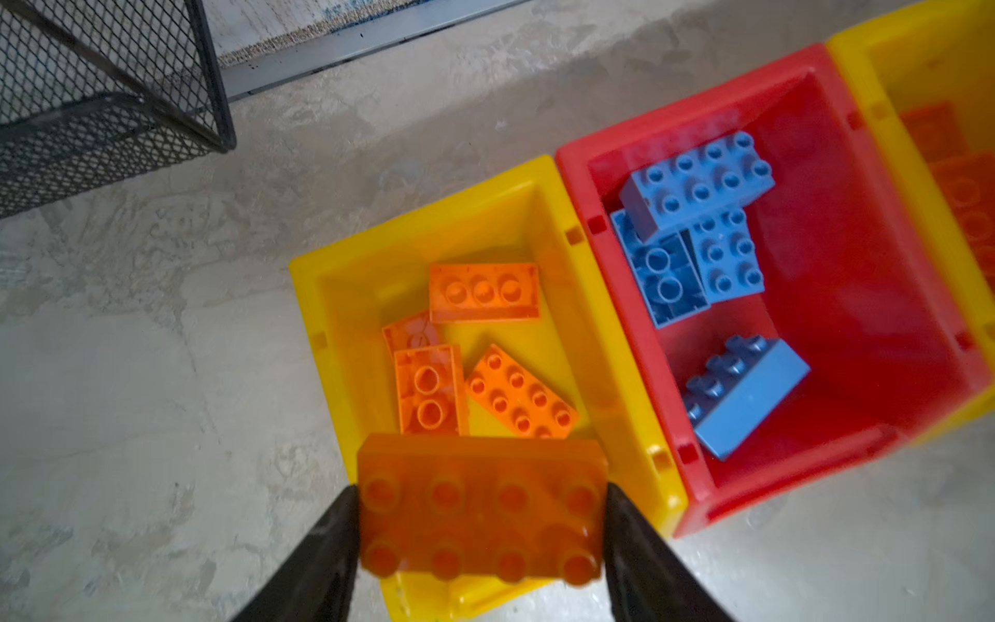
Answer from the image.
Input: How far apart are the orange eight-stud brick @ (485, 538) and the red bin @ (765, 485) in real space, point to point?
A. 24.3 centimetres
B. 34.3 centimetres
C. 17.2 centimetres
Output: C
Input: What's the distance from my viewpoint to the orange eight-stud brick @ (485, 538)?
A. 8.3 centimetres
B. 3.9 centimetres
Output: A
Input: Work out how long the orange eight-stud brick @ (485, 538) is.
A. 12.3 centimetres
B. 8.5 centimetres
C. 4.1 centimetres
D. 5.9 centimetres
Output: D
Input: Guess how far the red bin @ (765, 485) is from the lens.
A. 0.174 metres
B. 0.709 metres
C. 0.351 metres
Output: A
